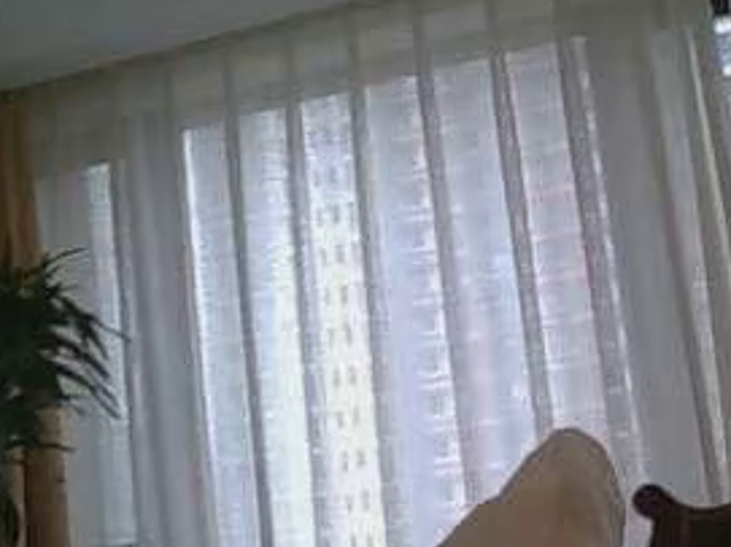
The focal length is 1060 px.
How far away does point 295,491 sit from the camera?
274.0 centimetres

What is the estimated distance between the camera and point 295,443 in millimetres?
2769

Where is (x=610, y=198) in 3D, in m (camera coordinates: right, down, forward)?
(0.605, -0.186, 2.578)

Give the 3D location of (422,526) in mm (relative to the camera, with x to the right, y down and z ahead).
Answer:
(140, 625, 2565)

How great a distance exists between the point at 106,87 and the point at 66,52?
314 millimetres

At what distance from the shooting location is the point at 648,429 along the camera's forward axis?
2421 mm

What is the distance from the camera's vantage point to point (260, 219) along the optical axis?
294.6 centimetres

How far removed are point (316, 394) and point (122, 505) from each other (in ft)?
2.167

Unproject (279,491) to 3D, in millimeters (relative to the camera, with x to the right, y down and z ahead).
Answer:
(-221, 571, 2759)

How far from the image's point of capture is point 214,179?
119.47 inches

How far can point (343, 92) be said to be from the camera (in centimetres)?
292.2

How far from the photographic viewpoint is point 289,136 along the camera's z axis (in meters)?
2.956

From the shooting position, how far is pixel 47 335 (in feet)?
8.051

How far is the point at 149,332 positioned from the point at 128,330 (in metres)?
0.073

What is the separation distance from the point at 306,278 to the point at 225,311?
255 millimetres

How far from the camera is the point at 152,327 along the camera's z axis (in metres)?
3.027

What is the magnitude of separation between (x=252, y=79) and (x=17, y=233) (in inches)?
30.73

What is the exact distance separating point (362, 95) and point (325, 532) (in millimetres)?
1155
